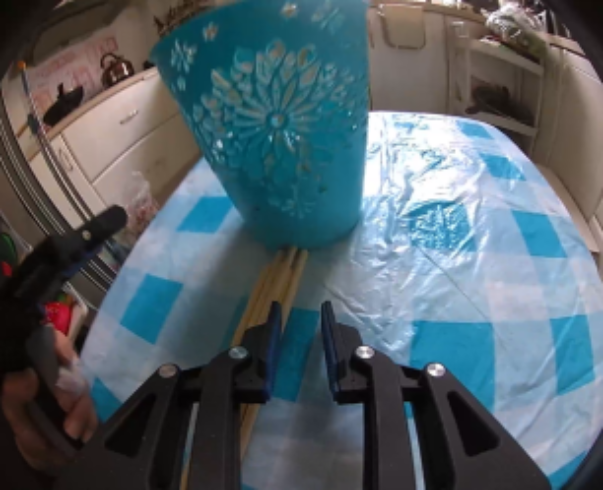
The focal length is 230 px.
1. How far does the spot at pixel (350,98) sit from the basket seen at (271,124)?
It's about 4.2 cm.
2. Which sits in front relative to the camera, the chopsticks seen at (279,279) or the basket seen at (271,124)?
Going with the basket.
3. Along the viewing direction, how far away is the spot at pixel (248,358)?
That's 7.6 cm.
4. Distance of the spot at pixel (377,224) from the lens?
About 17.3 cm from the camera.
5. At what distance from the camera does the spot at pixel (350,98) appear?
9.5 cm or so.
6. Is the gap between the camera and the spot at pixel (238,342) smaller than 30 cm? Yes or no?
yes
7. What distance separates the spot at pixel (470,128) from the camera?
I'd say 26.1 cm.
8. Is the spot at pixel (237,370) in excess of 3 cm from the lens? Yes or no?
yes
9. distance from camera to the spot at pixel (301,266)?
Approximately 15.9 cm.
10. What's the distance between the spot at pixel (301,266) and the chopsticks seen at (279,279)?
roughly 1.8 cm
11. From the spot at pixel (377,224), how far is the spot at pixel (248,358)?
approx 13.8 cm
